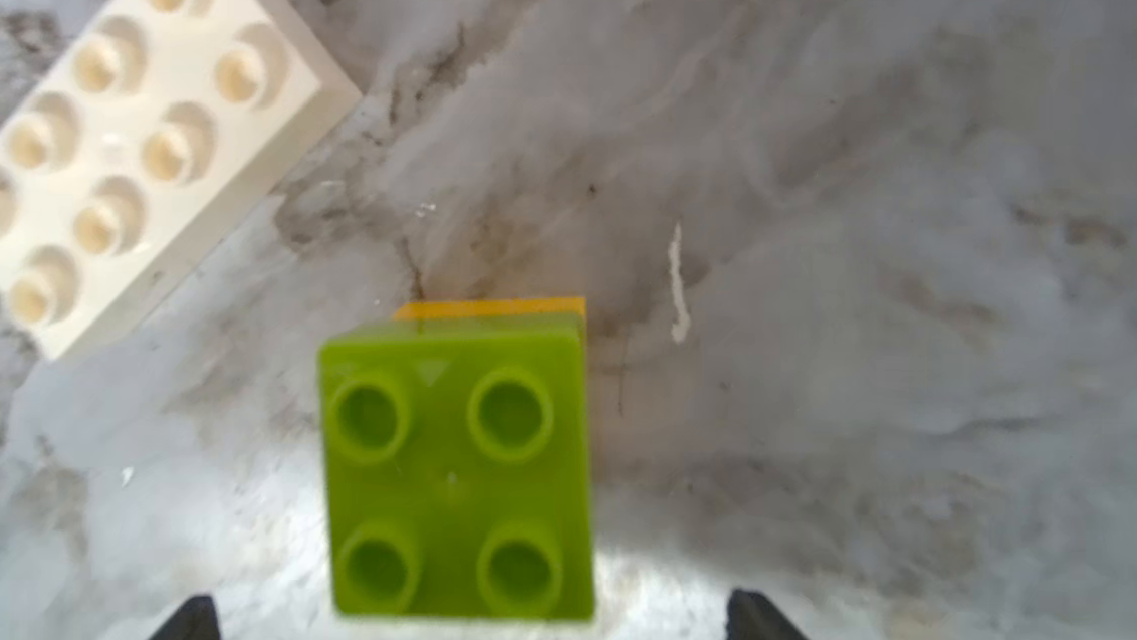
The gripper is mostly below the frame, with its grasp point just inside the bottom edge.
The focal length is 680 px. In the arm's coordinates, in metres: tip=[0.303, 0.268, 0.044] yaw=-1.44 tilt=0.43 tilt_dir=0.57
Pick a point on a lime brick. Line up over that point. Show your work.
Lime brick: at (455, 472)
Spot straight below the gripper: (509, 536)
Error right in the picture ≈ 0.001 m
Error up in the picture ≈ 0.028 m
Picture right, in the arm's axes = (cos(yaw), sin(yaw)) = (cos(-1.44), sin(-1.44)) = (0.130, -0.991)
Picture up, in the arm's axes = (-sin(yaw), cos(yaw)) = (0.991, 0.130)
Move = error right × picture right + error up × picture up = 0.001 × (0.130, -0.991) + 0.028 × (0.991, 0.130) = (0.028, 0.003) m
Target = tip + move = (0.303, 0.268) + (0.028, 0.003) = (0.331, 0.271) m
Distance to move = √(0.028² + 0.003²) = 0.028 m
Lined up to begin with (within 0.02 m)? 0.028 ≥ 0.02, so no
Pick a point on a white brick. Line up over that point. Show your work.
White brick: at (144, 137)
Spot straight below the gripper: (509, 536)
Error right in the picture ≈ -0.051 m
Error up in the picture ≈ 0.065 m
Picture right, in the arm's axes = (cos(yaw), sin(yaw)) = (cos(-1.44), sin(-1.44)) = (0.130, -0.991)
Picture up, in the arm's axes = (-sin(yaw), cos(yaw)) = (0.991, 0.130)
Move = error right × picture right + error up × picture up = -0.051 × (0.130, -0.991) + 0.065 × (0.991, 0.130) = (0.058, 0.059) m
Target = tip + move = (0.303, 0.268) + (0.058, 0.059) = (0.361, 0.327) m
Distance to move = √(0.058² + 0.059²) = 0.083 m
Lined up to begin with (within 0.02 m)? 0.083 ≥ 0.02, so no
